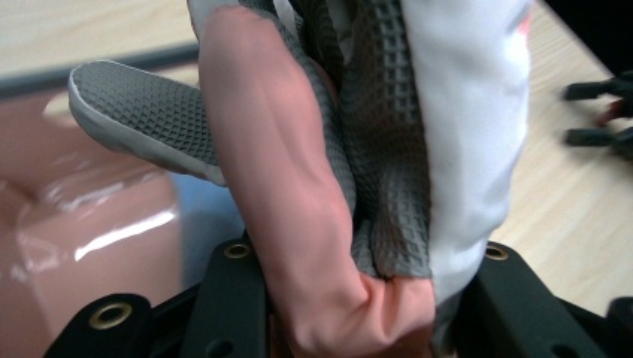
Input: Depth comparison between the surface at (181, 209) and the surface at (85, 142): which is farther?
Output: The surface at (181, 209)
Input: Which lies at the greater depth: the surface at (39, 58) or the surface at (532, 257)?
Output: The surface at (532, 257)
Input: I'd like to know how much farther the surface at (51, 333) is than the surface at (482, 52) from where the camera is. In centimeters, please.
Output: 13.3 centimetres
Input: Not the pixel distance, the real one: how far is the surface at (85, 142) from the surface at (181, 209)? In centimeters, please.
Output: 7.0 centimetres
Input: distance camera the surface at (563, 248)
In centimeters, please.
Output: 33.2 centimetres
